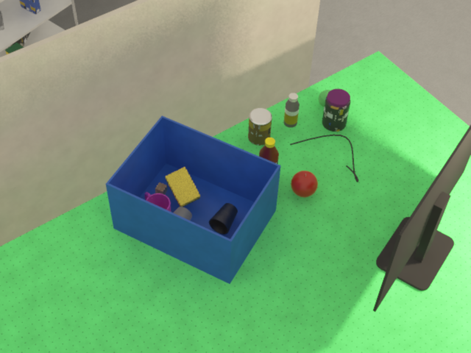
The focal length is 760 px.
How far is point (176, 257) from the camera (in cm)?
224.0
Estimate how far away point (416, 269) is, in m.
2.23
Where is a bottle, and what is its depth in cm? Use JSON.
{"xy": [291, 111], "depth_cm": 252.2}
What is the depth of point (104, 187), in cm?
297.6
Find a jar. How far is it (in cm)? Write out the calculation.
Position in the image: (336, 109)
Opposite edges: (331, 131), (340, 89)
Span in the image = √((340 - 331)² + (131 - 89)²) = 43 px
Physical span ≈ 14.5 cm
Depth = focal length × physical span / span in the image = 760 × 14.5 / 43 = 256.3 cm
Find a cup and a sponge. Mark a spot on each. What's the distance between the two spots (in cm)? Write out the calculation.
Cup: at (224, 218), depth ≈ 226.1 cm
Sponge: at (182, 187), depth ≈ 229.7 cm
Gap across the image ≈ 15.5 cm
Depth gap = 229.7 - 226.1 = 3.6 cm
Total distance = √(gap across the image² + depth gap²) = √(15.5² + 3.6²) = 15.9 cm
